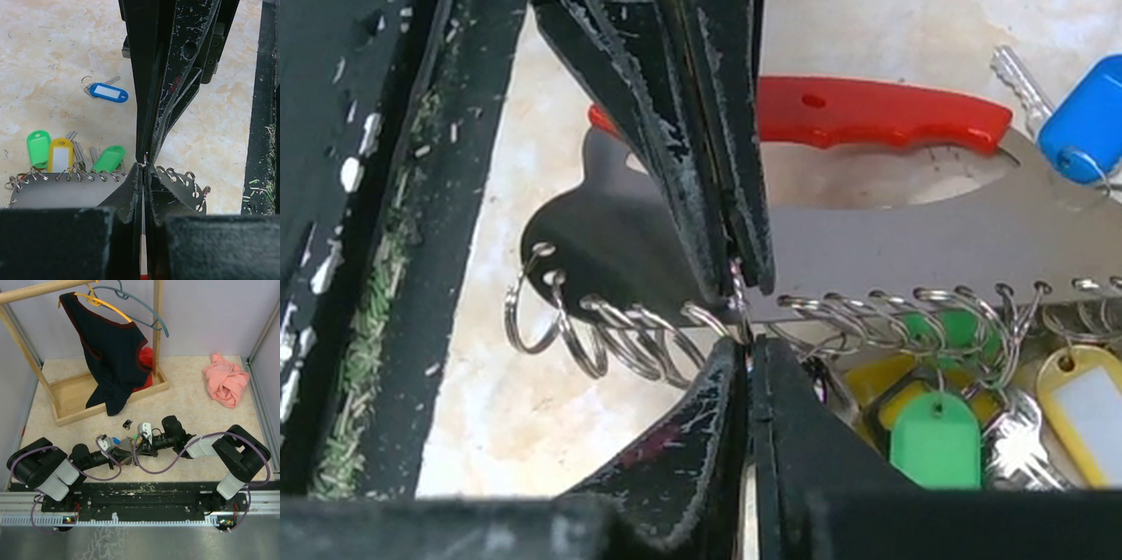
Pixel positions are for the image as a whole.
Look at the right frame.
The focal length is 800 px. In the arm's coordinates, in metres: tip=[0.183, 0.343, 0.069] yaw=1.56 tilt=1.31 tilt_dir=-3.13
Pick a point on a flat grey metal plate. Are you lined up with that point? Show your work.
Flat grey metal plate: pixel (940, 241)
Where the gripper would land, going straight down: (780, 425)
Error right in the picture ~ 0.039 m
Error up in the picture ~ 0.029 m
Picture right, in the arm's axes = (cos(yaw), sin(yaw)) = (cos(1.56), sin(1.56)) = (0.011, 1.000)
Picture up, in the arm's axes = (-sin(yaw), cos(yaw)) = (-1.000, 0.011)
Move = error right * picture right + error up * picture up = 0.039 * (0.011, 1.000) + 0.029 * (-1.000, 0.011) = (-0.029, 0.039) m
Target = tip + move = (0.183, 0.343) + (-0.029, 0.039) = (0.154, 0.382) m
Distance to move = sqrt((-0.029)**2 + 0.039**2) = 0.049 m
Lined up (within 0.02 m)? 0.049 >= 0.02, so no
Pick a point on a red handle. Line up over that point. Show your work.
Red handle: pixel (880, 114)
Where the gripper would land, going straight down: (780, 425)
Error right in the picture ~ 0.029 m
Error up in the picture ~ 0.078 m
Picture right, in the arm's axes = (cos(yaw), sin(yaw)) = (cos(1.56), sin(1.56)) = (0.011, 1.000)
Picture up, in the arm's axes = (-sin(yaw), cos(yaw)) = (-1.000, 0.011)
Move = error right * picture right + error up * picture up = 0.029 * (0.011, 1.000) + 0.078 * (-1.000, 0.011) = (-0.078, 0.030) m
Target = tip + move = (0.183, 0.343) + (-0.078, 0.030) = (0.105, 0.373) m
Distance to move = sqrt((-0.078)**2 + 0.030**2) = 0.084 m
Lined up before the move (within 0.02 m)? 0.084 >= 0.02, so no
